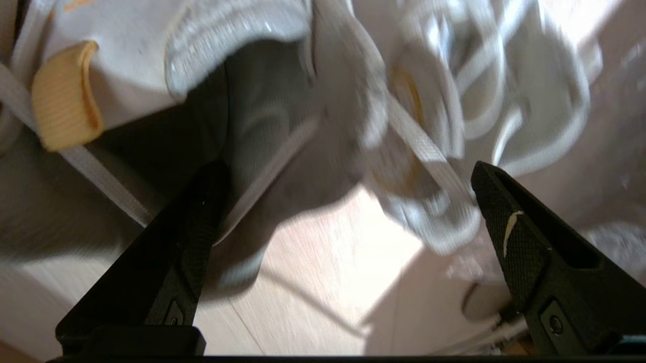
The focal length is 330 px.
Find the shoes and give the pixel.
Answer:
[252, 101]

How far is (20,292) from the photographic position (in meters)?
0.22

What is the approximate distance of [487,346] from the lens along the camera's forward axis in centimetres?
81.5

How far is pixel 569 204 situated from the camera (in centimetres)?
45.4

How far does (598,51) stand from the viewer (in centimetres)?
27.9

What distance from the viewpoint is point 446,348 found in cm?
73.7

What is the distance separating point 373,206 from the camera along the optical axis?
12.32 inches

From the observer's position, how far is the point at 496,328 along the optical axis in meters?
0.76

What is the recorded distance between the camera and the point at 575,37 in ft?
0.83
